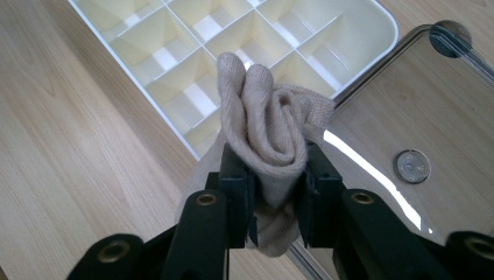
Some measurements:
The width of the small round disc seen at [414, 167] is 36 mm.
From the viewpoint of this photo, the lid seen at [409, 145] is 265 mm away.
